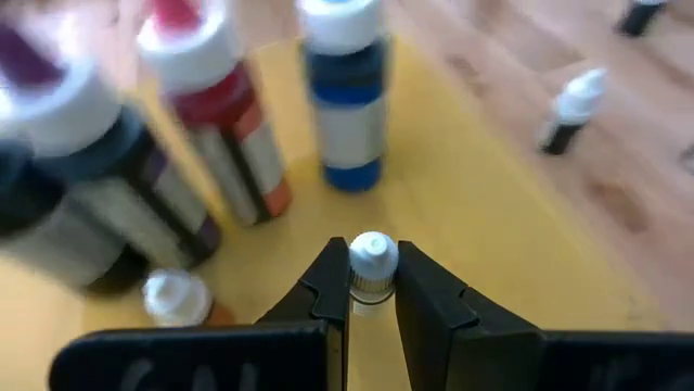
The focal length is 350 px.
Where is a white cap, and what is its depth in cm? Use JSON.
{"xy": [341, 22], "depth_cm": 11.2}
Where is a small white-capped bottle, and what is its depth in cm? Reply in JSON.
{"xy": [577, 102], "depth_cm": 16.6}
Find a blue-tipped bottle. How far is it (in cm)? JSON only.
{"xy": [345, 42], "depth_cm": 11.7}
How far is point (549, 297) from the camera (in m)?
0.151
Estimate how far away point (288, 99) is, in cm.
23.4
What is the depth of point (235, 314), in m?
0.154
